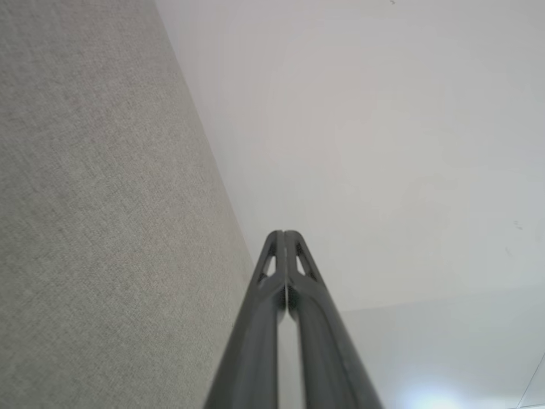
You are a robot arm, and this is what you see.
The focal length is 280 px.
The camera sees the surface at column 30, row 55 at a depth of 6.6 inches.
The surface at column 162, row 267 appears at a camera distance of 9.8 inches.
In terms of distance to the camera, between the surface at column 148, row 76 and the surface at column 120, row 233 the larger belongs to the surface at column 148, row 76.
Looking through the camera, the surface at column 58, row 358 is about 6.3 inches away.
